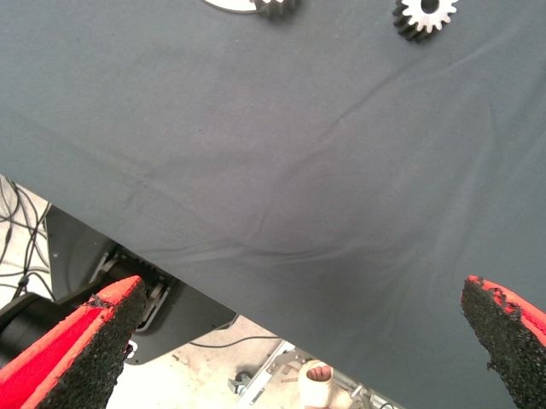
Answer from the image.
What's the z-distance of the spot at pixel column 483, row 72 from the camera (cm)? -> That's 27.7 cm.
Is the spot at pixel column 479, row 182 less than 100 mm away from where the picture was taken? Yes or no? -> no
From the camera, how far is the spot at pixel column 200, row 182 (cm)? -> Estimated at 29.6 cm.
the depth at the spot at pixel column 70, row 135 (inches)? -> Maybe 11.1 in.
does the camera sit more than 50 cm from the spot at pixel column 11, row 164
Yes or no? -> no
